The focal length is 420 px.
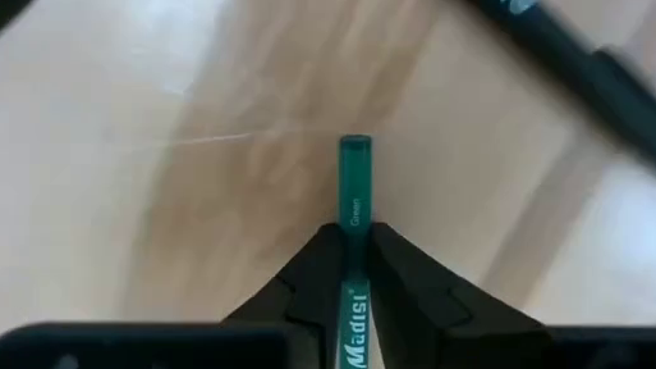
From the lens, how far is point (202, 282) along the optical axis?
0.106m

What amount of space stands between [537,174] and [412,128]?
31 millimetres

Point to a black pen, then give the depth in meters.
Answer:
(546, 28), 0.083 meters

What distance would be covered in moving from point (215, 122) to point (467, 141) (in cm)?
5.7

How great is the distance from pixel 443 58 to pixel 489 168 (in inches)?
1.07

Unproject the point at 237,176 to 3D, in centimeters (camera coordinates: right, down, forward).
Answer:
(-2.1, -0.2, 9.7)

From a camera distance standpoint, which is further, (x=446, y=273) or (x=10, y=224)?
(x=10, y=224)

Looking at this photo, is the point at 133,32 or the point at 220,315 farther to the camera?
the point at 220,315

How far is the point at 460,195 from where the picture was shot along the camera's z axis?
0.320 ft

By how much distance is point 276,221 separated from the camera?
10.0 centimetres

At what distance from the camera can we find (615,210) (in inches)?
3.85

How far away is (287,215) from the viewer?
0.328 feet

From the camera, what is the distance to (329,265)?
81mm

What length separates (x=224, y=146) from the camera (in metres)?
0.095

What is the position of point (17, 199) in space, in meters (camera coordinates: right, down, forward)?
(-0.077, 0.004, 0.100)

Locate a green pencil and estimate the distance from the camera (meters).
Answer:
(354,188), 0.094 meters

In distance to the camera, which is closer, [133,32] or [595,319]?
[133,32]

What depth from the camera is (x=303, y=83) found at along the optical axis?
9.0cm
